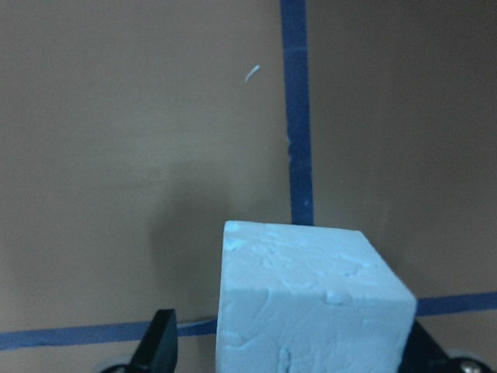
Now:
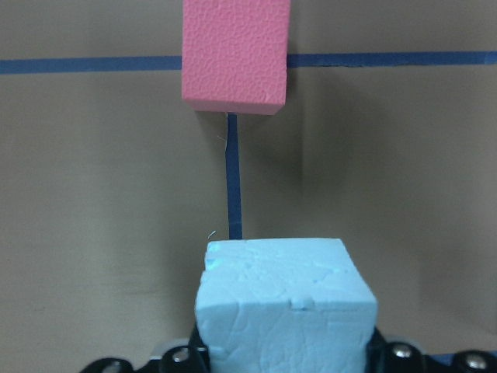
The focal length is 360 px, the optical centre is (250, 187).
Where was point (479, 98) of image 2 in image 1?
out of view
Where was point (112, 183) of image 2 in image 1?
out of view
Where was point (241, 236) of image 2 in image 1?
[306, 77]
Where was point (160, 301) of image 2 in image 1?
[167, 202]
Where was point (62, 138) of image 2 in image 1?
out of view
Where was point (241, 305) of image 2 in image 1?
moved
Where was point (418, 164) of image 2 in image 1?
out of view
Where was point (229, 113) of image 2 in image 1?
out of view
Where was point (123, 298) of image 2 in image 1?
[103, 196]
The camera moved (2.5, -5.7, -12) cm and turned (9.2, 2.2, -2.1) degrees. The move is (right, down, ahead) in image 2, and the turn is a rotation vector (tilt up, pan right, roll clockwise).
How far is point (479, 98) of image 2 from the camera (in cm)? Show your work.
Match in image 1: out of view, so can't triangulate
Depth by eye ≈ 27.4 cm
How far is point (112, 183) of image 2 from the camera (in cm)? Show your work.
Match in image 1: out of view, so can't triangulate
Depth by eye ≈ 26.4 cm
